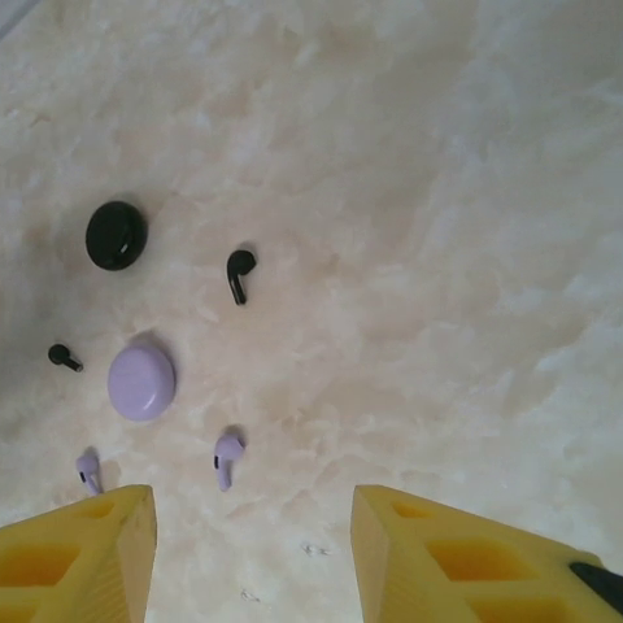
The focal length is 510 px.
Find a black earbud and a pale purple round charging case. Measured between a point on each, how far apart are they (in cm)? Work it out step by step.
Black earbud: at (240, 262), depth ~ 30.2 cm
Pale purple round charging case: at (142, 375), depth ~ 32.0 cm
Offset across the image ~ 9.3 cm
Depth offset = 32.0 - 30.2 = 1.8 cm
Distance = sqrt(offset across the image**2 + depth offset**2) = sqrt(9.3**2 + 1.8**2) = 9.5 cm
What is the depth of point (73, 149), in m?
0.411
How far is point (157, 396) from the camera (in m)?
0.317
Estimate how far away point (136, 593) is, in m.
0.082
